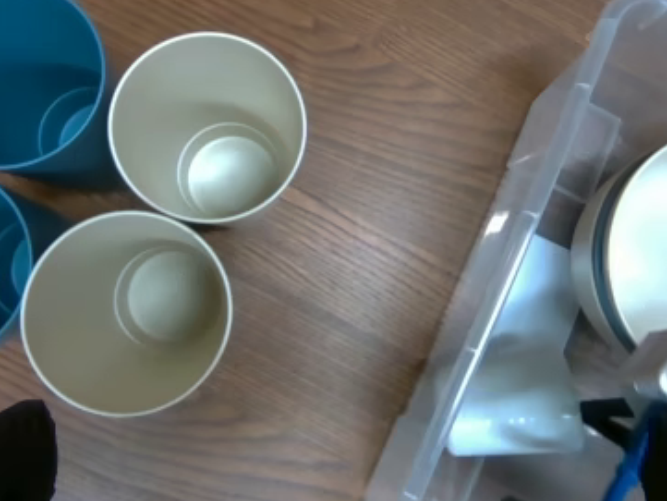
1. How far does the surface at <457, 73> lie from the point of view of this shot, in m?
Depth: 0.462 m.
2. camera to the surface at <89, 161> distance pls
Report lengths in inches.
I'd say 12.3 in.
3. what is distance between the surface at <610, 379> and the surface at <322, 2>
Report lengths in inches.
About 14.4 in apart.
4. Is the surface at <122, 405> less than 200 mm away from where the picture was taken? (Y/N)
N.
